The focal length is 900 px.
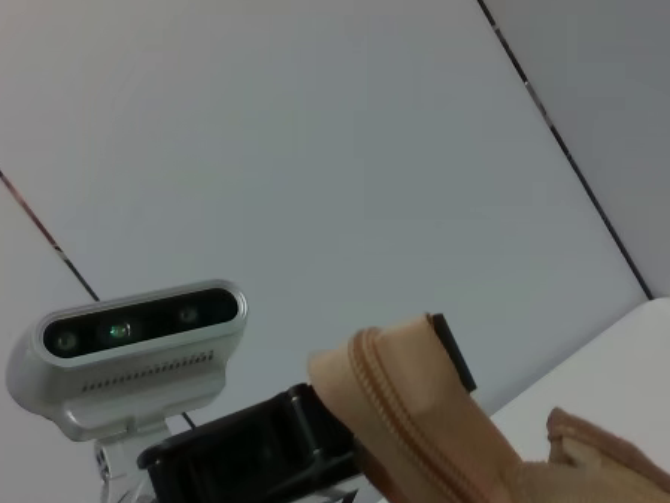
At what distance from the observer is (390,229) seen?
31.05 inches

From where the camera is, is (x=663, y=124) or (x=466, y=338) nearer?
(x=663, y=124)

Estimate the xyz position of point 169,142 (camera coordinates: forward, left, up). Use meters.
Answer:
(0.737, 0.134, 0.088)

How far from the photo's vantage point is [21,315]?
725 mm

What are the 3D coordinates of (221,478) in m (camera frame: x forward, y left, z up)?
(0.233, 0.029, -0.059)

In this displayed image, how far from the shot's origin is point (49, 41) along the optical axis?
0.709 m

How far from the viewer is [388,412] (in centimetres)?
20.1

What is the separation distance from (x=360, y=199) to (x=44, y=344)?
1.505 feet

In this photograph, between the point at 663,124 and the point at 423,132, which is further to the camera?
the point at 423,132

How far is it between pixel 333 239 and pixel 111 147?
19.8 cm

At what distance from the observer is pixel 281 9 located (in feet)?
2.453

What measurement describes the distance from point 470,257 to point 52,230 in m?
0.356

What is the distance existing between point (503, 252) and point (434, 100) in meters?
0.150

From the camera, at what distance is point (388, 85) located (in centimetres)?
77.6

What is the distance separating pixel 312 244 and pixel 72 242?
0.642 ft

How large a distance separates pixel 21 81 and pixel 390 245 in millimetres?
325

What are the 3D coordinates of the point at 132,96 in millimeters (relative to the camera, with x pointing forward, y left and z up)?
(727, 161, 123)

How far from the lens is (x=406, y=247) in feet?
2.603

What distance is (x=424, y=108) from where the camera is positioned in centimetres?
78.5

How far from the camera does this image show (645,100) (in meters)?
0.675
